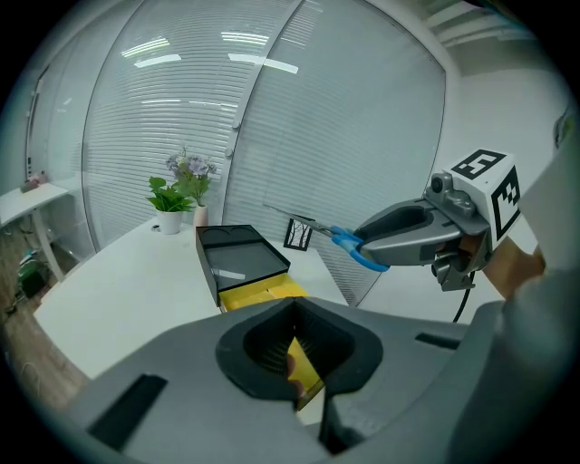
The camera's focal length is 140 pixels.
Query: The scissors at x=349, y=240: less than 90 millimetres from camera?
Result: no
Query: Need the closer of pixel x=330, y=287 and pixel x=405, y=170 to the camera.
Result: pixel x=330, y=287
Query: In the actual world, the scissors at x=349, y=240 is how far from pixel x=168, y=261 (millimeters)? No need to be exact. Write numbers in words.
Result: four hundred sixty millimetres
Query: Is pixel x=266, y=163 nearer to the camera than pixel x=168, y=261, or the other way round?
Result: pixel x=168, y=261
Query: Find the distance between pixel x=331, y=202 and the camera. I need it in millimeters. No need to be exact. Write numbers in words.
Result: six hundred fourteen millimetres
